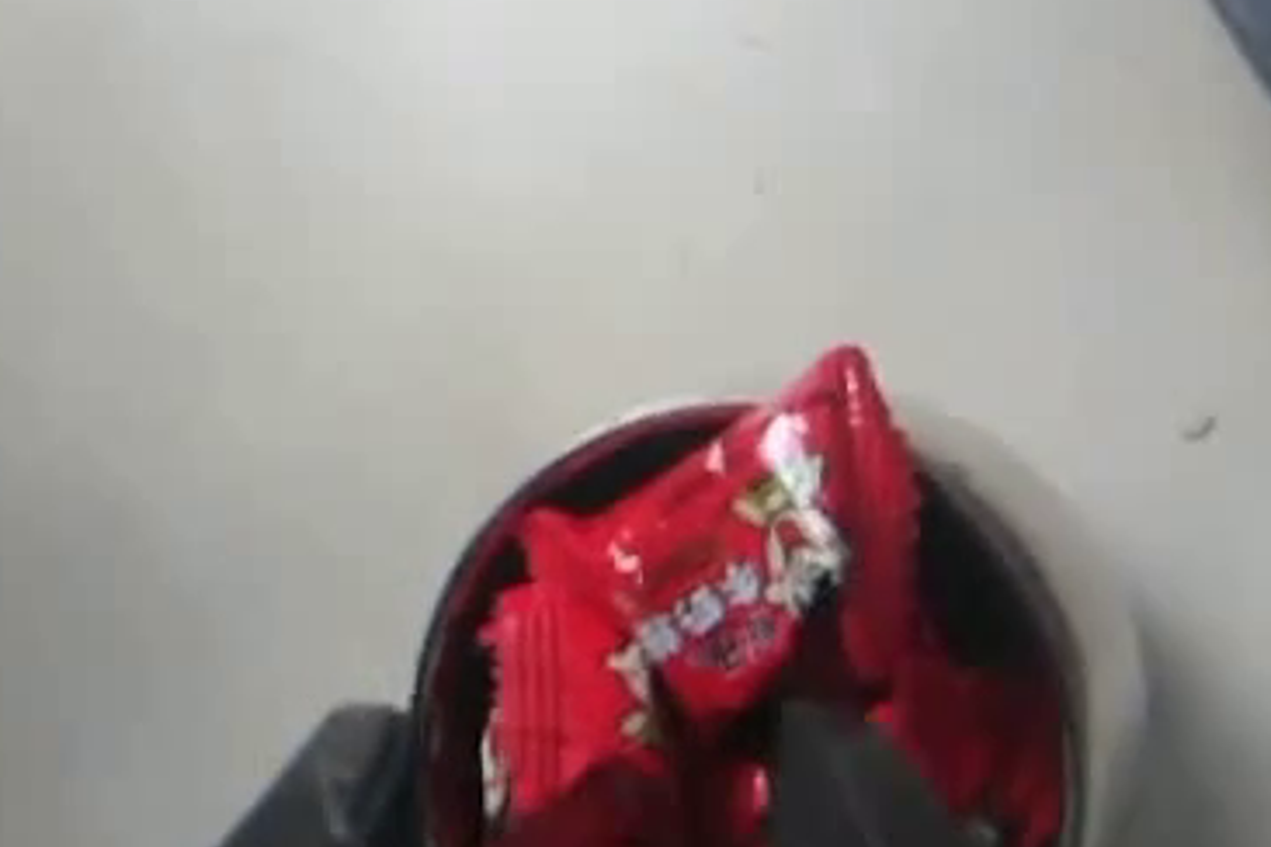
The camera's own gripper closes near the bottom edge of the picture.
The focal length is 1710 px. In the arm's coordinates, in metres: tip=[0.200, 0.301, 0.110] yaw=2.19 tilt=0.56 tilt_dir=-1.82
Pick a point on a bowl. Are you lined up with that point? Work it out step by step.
Bowl: at (974, 564)
Where the gripper would land: (748, 752)
Error right in the picture ≈ 0.019 m
Error up in the picture ≈ 0.017 m
Picture right, in the arm's axes = (cos(yaw), sin(yaw)) = (cos(2.19), sin(2.19)) = (-0.580, 0.814)
Picture up, in the arm's axes = (-sin(yaw), cos(yaw)) = (-0.814, -0.580)
Move = error right × picture right + error up × picture up = 0.019 × (-0.580, 0.814) + 0.017 × (-0.814, -0.580) = (-0.025, 0.006) m
New position = tip + move = (0.200, 0.301) + (-0.025, 0.006) = (0.175, 0.307) m
Length of the move = √((-0.025)² + 0.006²) = 0.026 m
Lined up (within 0.02 m)? 0.026 ≥ 0.02, so no
